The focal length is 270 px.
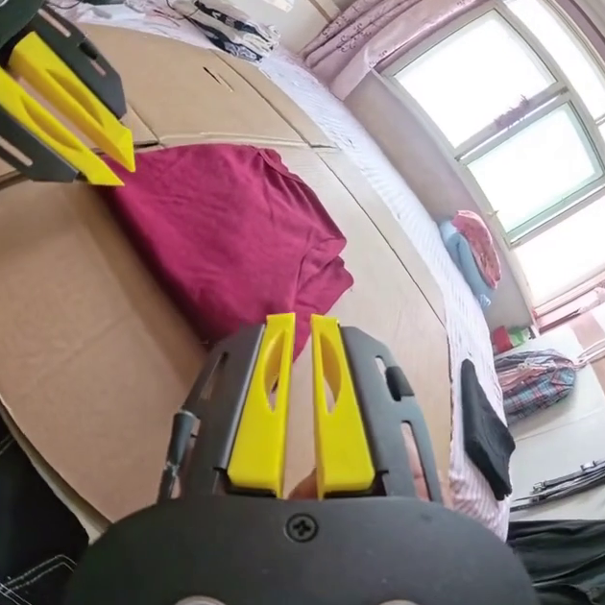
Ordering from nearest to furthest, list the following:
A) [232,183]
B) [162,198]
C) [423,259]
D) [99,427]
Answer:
1. [99,427]
2. [162,198]
3. [232,183]
4. [423,259]

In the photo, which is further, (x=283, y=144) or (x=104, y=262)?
(x=283, y=144)

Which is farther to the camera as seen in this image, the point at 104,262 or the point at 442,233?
the point at 442,233

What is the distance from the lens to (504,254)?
2.719 m

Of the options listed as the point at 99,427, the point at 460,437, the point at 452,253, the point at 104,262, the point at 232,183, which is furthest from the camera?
the point at 452,253

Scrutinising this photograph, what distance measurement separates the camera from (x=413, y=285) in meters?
0.990

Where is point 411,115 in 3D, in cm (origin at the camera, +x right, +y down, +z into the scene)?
(127.5, -221.0, 257.5)

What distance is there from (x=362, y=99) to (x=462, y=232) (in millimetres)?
1933

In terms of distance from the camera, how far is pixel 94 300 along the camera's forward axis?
228mm

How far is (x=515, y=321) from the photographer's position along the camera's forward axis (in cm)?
291.0

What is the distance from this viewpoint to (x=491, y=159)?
2.583m

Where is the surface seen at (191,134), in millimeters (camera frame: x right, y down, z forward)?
(-226, -348, 464)

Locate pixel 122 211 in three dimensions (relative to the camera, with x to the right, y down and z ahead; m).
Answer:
(-0.225, -0.117, 0.281)

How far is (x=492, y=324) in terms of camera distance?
2998 millimetres

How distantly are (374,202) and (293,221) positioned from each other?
788 millimetres

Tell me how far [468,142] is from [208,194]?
142.50 inches

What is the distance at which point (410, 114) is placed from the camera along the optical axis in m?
2.574

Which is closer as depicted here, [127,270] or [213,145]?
[127,270]

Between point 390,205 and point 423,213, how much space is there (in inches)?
42.78

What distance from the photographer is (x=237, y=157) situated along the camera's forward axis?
480 mm

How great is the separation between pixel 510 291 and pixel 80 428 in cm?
392.0

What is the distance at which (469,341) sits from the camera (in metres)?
1.376

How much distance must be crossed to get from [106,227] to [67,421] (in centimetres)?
22.4
